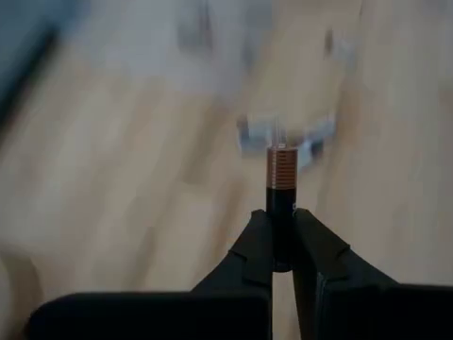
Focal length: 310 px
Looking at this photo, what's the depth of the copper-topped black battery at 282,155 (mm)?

The depth is 100 mm.

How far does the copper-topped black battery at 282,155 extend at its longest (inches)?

1.6 in or so.

